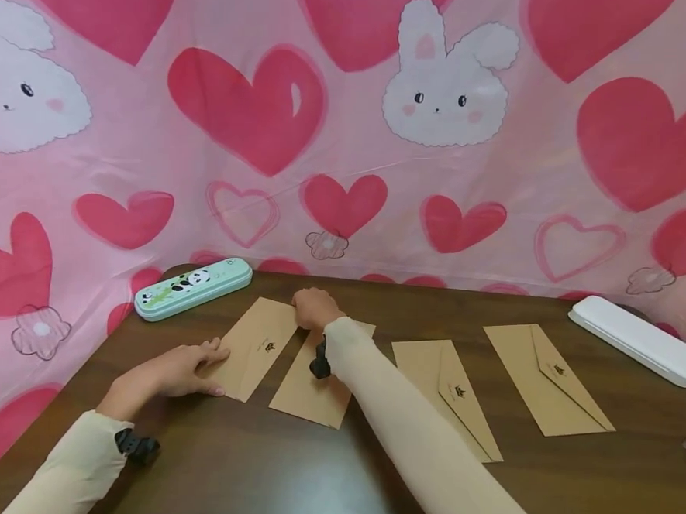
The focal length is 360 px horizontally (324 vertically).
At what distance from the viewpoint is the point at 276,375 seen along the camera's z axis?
22.79 inches

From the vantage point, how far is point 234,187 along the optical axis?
664 mm

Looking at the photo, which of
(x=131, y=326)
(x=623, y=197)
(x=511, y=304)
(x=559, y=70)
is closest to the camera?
(x=559, y=70)

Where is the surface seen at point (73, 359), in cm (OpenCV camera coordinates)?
(-40.7, 17.2, 54.8)

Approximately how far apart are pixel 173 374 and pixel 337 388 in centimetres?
23.3

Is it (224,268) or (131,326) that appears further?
(224,268)

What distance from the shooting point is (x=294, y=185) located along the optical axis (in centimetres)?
64.1

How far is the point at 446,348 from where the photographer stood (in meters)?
0.628

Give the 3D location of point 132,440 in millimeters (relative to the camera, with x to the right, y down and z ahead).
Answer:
(-241, 234, 418)

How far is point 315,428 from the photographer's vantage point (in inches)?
19.93

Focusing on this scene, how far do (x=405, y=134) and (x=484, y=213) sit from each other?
8.36 inches

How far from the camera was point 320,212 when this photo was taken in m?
0.675

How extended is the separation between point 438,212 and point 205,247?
49.1 cm

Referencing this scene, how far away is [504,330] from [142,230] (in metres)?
0.698

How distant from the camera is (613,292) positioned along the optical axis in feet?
2.329

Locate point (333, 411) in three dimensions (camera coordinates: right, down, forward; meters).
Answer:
(-0.014, 0.249, 0.525)

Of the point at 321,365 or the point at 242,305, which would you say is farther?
the point at 242,305

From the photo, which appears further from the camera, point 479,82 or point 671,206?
point 671,206

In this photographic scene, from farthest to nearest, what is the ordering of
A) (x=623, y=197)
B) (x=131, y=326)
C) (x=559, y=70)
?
(x=131, y=326) → (x=623, y=197) → (x=559, y=70)

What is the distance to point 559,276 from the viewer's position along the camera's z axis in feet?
2.300

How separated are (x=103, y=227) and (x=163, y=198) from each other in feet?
0.363

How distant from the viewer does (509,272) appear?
0.712 meters

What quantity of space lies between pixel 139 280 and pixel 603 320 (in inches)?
35.65
